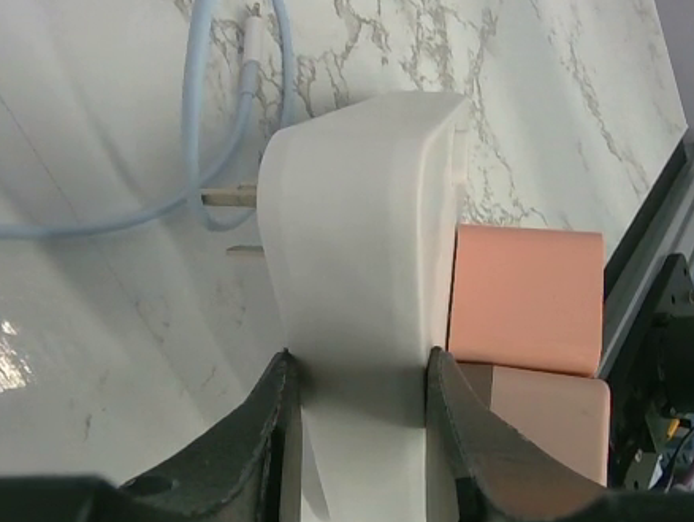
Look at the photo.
> please estimate depth for the spot at pixel (539, 333)
about 0.164 m
> I'm wondering how far the spot at pixel (64, 195) is from the spot at pixel (230, 281).
about 0.050 m
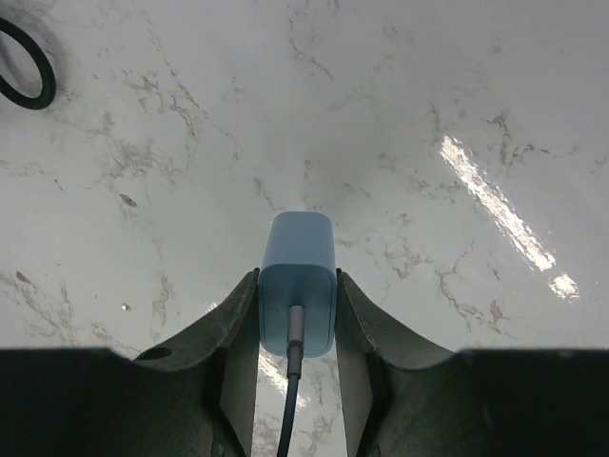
> please estimate depth for the spot at pixel (445, 44)
about 0.167 m
> I'm wondering how far the spot at pixel (153, 123) is from the spot at pixel (419, 273).
about 0.174 m
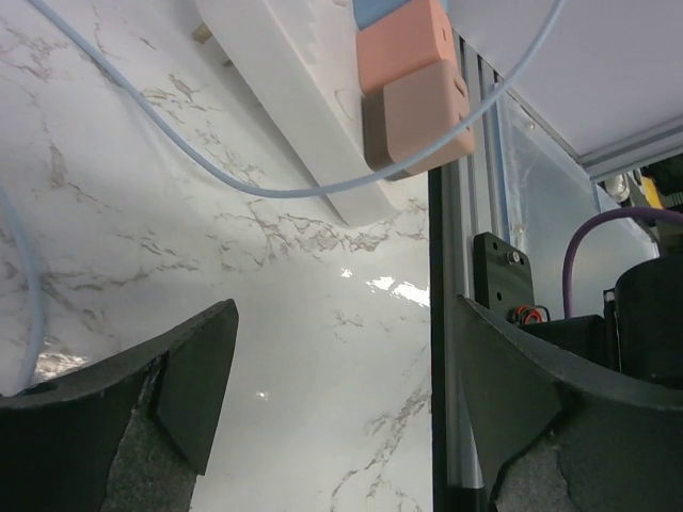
> please estimate depth for the spot at pixel (77, 356)
about 0.133 m
> I'm wondering how far the spot at pixel (461, 352) is from the spot at pixel (178, 484).
about 0.090 m
